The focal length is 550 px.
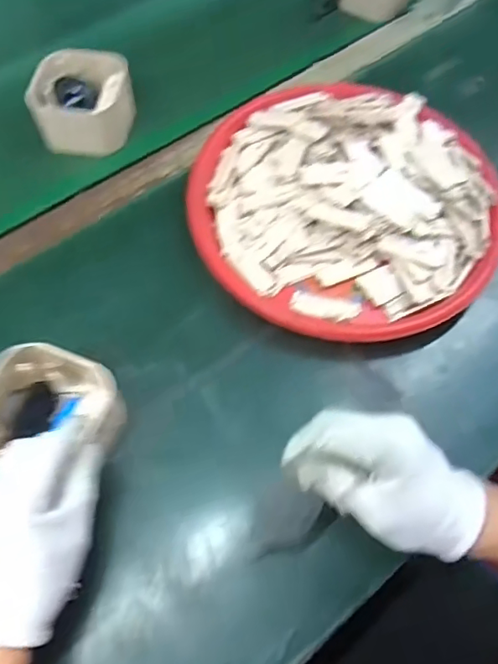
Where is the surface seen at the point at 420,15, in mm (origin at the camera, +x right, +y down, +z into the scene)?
(219, -403, 679)

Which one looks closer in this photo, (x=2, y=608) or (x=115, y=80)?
(x=2, y=608)

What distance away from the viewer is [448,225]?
0.50 meters

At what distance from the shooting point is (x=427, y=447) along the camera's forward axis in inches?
13.93

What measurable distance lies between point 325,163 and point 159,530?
1.175 feet

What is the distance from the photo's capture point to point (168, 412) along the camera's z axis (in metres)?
0.45

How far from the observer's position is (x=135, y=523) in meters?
0.42

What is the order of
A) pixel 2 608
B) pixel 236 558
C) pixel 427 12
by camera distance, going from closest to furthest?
pixel 2 608 < pixel 236 558 < pixel 427 12

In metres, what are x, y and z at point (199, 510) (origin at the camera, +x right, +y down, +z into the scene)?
(-0.037, 0.131, 0.421)

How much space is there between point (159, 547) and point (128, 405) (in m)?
0.11

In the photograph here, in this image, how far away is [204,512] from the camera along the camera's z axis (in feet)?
1.38

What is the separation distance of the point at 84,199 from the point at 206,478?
0.985ft

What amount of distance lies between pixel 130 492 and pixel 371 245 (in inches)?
11.54

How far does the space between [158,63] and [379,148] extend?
39.6cm

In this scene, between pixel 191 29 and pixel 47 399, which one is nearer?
pixel 47 399

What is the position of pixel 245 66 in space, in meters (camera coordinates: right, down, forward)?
(-0.005, -0.361, 0.735)

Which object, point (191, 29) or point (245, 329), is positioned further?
point (191, 29)

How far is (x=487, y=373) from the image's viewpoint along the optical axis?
48.1cm

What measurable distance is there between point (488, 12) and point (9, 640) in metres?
0.83

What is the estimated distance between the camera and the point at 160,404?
45.4 cm

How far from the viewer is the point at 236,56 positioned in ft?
2.42

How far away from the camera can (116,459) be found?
44.0cm

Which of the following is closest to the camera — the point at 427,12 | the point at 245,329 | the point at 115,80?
the point at 245,329
